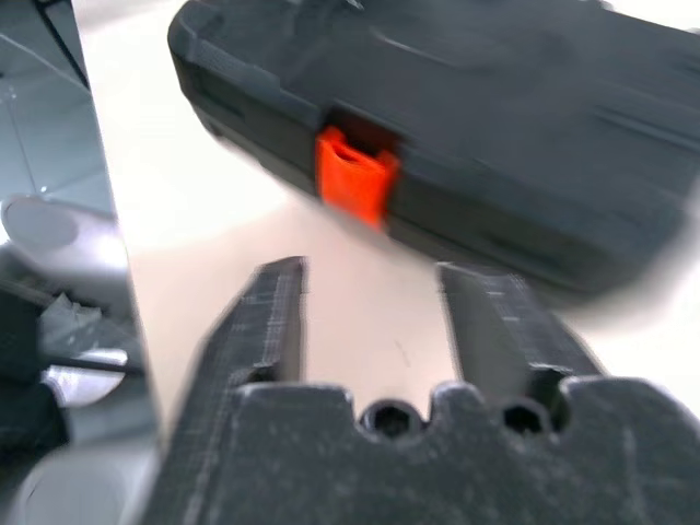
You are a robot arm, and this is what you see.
* **nearer to lens (the surface at [149, 345] / the surface at [454, 135]):** the surface at [454, 135]
* **camera-to-latch seen at [356, 176] distance:** 0.15 meters
* **range to the surface at [525, 189]:** 0.14 meters
* **distance from camera to the surface at [243, 243]:** 0.21 meters
